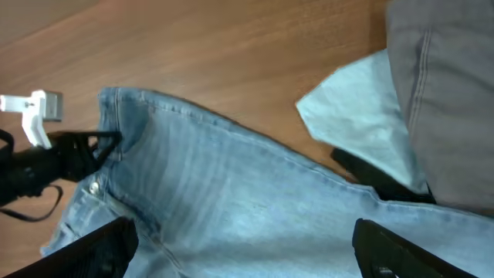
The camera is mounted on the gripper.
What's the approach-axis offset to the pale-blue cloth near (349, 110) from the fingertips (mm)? 228mm
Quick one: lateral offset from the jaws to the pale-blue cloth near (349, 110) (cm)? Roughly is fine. right 13cm
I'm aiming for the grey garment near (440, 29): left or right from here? right
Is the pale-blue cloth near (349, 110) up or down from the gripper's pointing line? down
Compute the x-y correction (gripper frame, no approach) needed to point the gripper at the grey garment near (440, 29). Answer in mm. right 206mm / up 67mm
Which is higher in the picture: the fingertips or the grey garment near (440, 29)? the grey garment near (440, 29)
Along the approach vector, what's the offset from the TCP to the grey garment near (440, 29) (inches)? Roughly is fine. 9in
